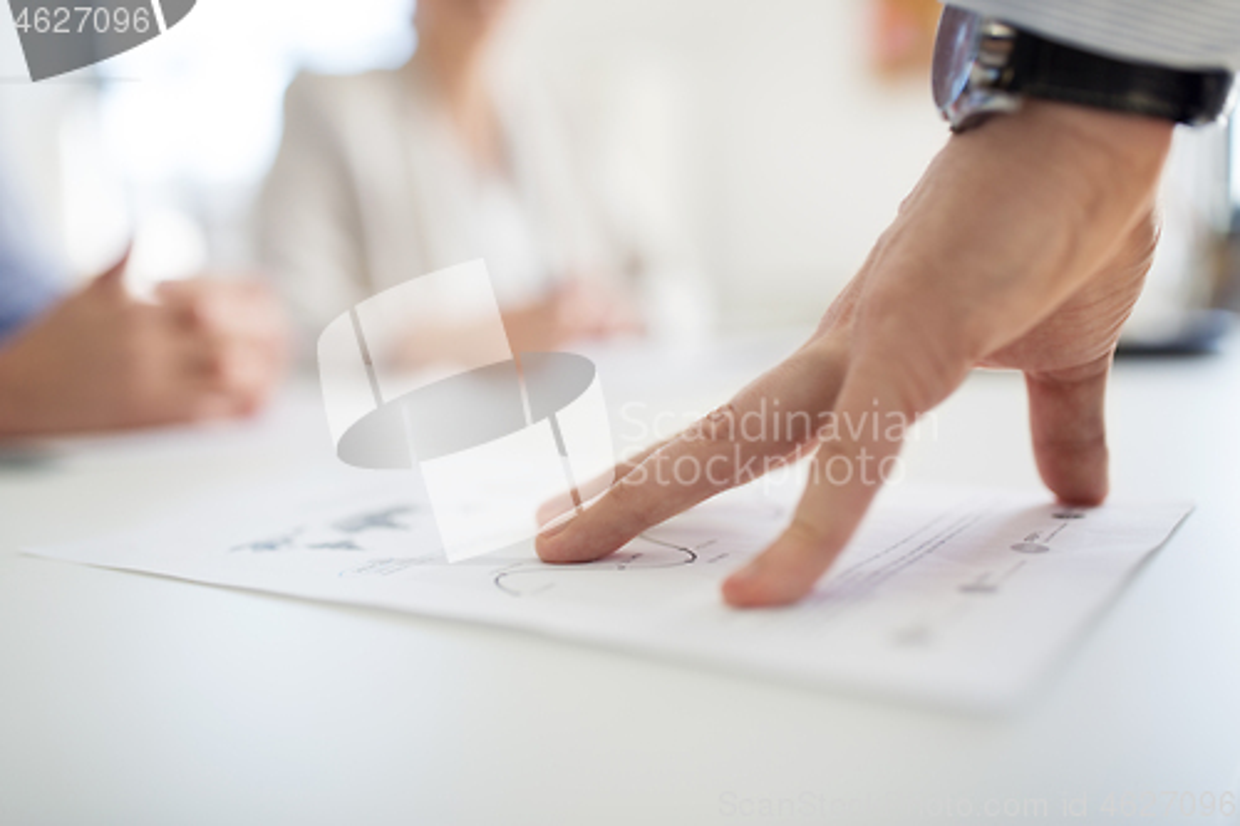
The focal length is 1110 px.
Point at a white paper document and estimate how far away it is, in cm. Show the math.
Location: (665, 584)
Endpoints: (40, 554), (1112, 594)
Span in the image = √((1112 − 40)² + (594 − 554)²) = 1073 px
Real span ≈ 27.0 cm
Depth = focal length × real span ÷ span in the image = 1110 × 27.0 ÷ 1073 = 27.9 cm
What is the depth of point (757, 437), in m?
0.30
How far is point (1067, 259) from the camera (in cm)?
26.0
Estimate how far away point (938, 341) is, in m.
0.26
